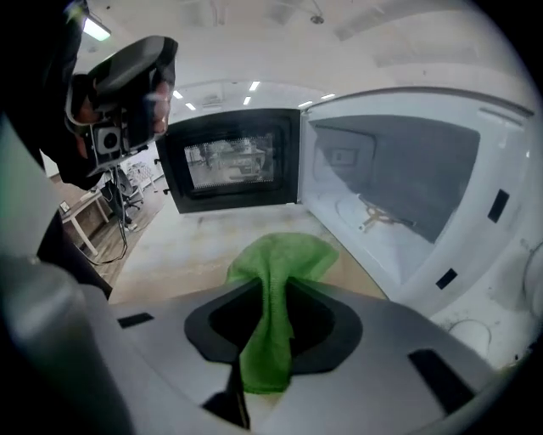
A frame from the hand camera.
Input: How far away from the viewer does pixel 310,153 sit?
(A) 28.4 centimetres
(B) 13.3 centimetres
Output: A
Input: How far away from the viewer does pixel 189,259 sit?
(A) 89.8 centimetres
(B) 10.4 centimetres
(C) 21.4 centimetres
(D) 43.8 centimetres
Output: C
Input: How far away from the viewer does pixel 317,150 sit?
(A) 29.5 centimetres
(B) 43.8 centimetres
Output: A
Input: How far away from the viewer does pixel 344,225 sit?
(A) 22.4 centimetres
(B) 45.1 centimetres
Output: A
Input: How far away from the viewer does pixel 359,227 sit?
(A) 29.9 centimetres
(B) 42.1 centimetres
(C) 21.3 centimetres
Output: C
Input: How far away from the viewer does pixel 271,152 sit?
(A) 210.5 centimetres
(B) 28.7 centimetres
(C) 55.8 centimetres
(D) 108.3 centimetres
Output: B
